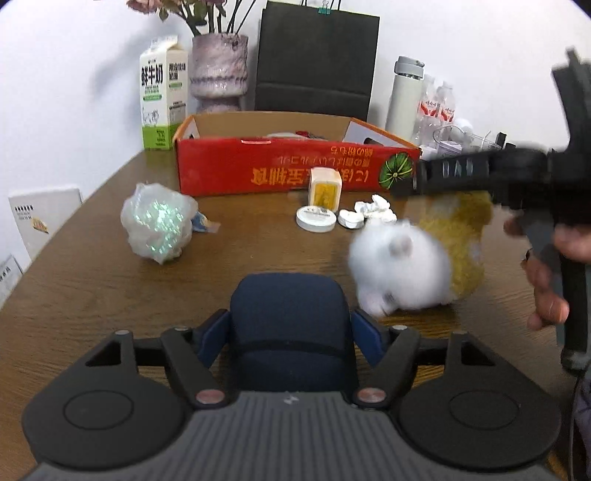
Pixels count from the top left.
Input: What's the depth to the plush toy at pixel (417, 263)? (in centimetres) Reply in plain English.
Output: The plush toy at pixel (417, 263) is at a depth of 16.0 cm.
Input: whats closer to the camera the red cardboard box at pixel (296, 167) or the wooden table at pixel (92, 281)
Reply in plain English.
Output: When the red cardboard box at pixel (296, 167) and the wooden table at pixel (92, 281) are compared by distance to the camera, the closer is the wooden table.
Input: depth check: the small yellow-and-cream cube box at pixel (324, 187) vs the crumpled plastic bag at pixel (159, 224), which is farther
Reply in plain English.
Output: Of the small yellow-and-cream cube box at pixel (324, 187) and the crumpled plastic bag at pixel (159, 224), the more distant from the viewpoint is the small yellow-and-cream cube box.
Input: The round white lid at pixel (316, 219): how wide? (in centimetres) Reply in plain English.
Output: The breadth of the round white lid at pixel (316, 219) is about 4.1 cm.
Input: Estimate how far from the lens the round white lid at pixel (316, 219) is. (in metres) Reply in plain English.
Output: Looking through the camera, the round white lid at pixel (316, 219) is about 0.274 m away.
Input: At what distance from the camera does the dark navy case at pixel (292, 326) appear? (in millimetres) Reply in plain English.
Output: From the lens, the dark navy case at pixel (292, 326) is about 127 mm away.
